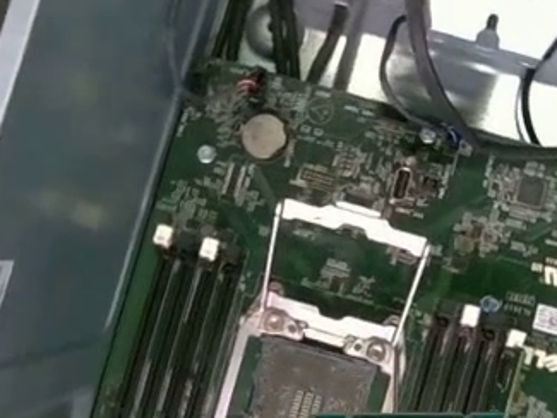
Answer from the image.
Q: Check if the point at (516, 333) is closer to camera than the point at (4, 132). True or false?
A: False
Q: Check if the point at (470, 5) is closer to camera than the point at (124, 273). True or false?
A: True
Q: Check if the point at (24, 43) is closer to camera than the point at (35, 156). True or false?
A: True
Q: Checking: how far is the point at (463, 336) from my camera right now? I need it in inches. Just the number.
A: 11.4
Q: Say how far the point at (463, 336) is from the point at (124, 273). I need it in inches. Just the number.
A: 5.9
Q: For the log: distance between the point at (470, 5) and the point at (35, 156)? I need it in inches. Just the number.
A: 5.7
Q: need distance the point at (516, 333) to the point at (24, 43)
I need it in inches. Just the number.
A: 8.2
